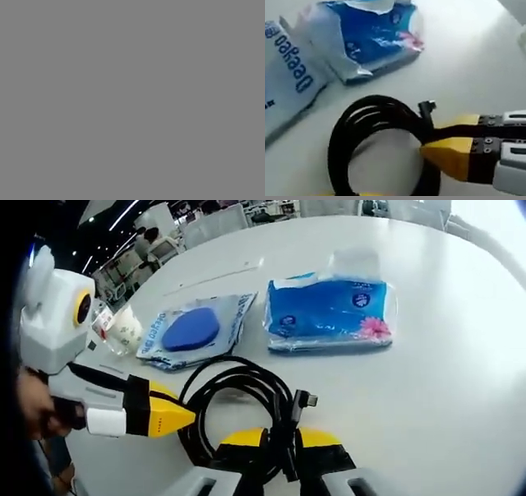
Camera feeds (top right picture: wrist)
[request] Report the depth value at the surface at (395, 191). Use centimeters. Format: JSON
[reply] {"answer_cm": 14.9}
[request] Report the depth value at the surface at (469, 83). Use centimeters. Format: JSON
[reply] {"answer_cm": 26.6}
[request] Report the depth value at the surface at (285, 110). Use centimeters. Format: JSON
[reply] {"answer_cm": 14.1}
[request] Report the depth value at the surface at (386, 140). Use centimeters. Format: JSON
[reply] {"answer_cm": 16.8}
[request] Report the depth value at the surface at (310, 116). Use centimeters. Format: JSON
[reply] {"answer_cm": 14.9}
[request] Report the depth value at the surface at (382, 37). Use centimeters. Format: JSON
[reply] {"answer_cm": 20.4}
